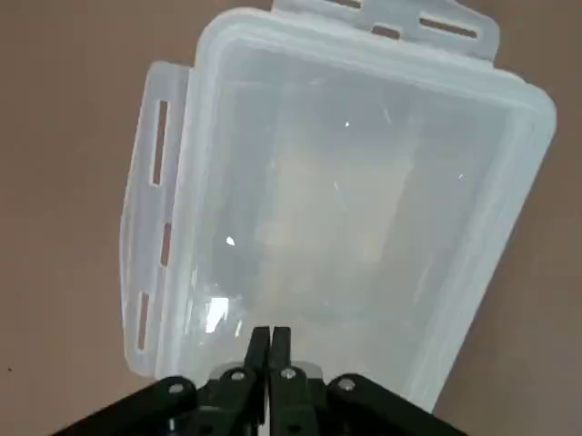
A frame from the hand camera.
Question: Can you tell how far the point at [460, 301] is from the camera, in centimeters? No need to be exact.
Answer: Roughly 26 cm.

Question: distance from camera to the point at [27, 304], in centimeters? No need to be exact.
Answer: Maybe 31 cm.

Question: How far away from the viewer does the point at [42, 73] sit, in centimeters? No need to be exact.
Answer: 25 cm, roughly.

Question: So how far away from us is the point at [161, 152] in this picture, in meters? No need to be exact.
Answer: Close to 0.27 m.

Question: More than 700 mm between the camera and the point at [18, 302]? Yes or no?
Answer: No

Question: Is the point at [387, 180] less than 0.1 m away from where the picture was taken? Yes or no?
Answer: No

